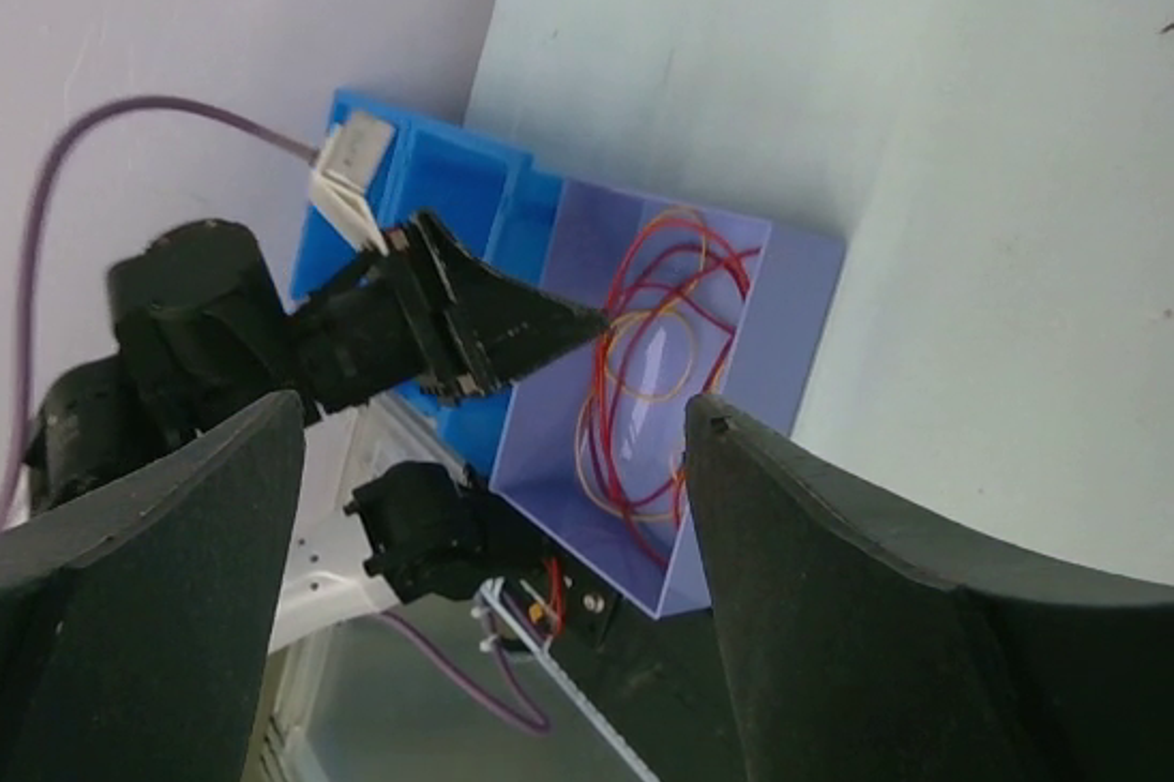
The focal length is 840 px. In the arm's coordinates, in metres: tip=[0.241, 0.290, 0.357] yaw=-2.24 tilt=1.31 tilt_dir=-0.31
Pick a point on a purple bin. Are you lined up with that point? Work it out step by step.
Purple bin: at (795, 271)
Where the gripper would land if lowered straight down: (1162, 464)
Error right in the picture ≈ -0.131 m
Error up in the picture ≈ 0.107 m
Picture right, in the arm's axes = (cos(yaw), sin(yaw)) = (cos(-2.24), sin(-2.24)) = (-0.620, -0.784)
Picture up, in the arm's axes = (-sin(yaw), cos(yaw)) = (0.784, -0.620)
Move = error right × picture right + error up × picture up = -0.131 × (-0.620, -0.784) + 0.107 × (0.784, -0.620) = (0.165, 0.036) m
New position = tip + move = (0.241, 0.290) + (0.165, 0.036) = (0.406, 0.326) m
Distance to move = √(0.165² + 0.036²) = 0.169 m
Lined up (within 0.02 m)? 0.169 ≥ 0.02, so no
